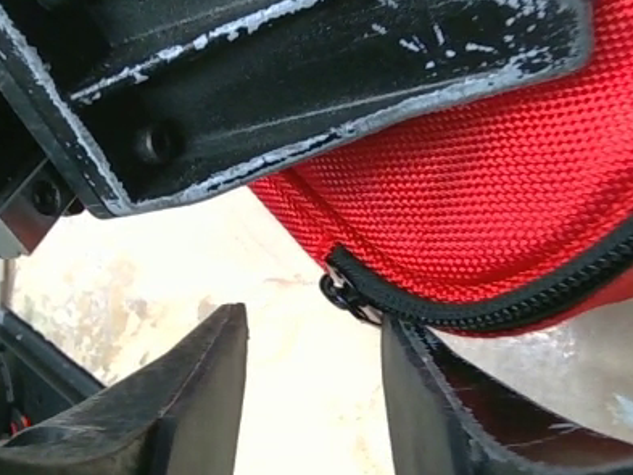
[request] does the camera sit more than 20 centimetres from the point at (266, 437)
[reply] yep
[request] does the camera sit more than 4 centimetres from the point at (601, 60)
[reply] yep
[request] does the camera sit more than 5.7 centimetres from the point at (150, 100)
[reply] yep
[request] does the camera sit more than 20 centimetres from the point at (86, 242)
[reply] yep
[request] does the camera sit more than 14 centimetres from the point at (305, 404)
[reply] yep
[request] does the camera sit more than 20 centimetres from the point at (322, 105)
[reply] nope
